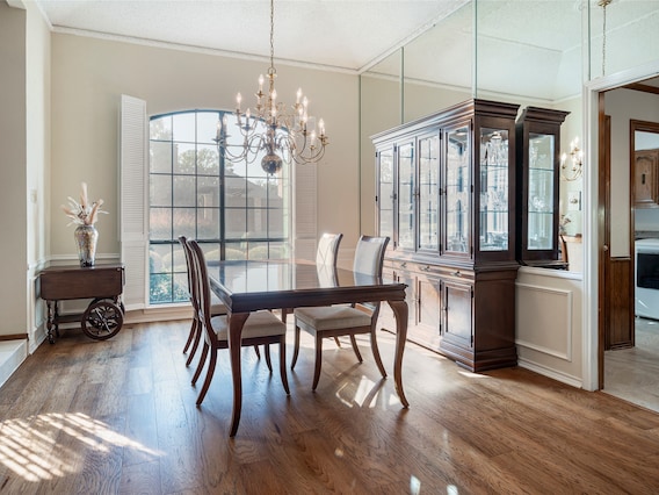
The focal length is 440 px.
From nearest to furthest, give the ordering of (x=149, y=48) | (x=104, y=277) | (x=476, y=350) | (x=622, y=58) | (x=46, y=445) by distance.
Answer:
(x=46, y=445)
(x=622, y=58)
(x=476, y=350)
(x=104, y=277)
(x=149, y=48)

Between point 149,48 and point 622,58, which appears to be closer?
point 622,58

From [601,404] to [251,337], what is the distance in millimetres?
2306

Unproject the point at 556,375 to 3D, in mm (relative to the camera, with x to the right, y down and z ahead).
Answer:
(1711, 969, 3398)

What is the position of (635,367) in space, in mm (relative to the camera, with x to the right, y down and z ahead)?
(2481, 976, 3675)

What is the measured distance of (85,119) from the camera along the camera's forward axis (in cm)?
480

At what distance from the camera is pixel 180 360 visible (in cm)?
374

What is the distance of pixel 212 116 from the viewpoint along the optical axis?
18.1 ft

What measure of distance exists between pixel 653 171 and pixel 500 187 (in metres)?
2.99

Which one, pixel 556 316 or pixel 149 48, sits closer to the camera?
pixel 556 316

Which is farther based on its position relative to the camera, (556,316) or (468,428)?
(556,316)

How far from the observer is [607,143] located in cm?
405

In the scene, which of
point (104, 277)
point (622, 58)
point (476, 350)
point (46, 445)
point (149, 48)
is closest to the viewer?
point (46, 445)

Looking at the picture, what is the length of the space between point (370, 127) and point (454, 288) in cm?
295

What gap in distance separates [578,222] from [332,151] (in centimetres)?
329

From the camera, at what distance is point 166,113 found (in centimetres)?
517

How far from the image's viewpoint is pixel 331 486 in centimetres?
197

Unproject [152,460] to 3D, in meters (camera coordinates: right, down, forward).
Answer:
(-0.87, 1.05, 2.15)

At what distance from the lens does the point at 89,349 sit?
4.04 m

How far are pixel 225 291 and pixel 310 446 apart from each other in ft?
3.21

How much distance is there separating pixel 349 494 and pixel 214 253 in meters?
4.06

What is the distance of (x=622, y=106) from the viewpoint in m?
4.16

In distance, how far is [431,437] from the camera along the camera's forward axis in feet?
7.98
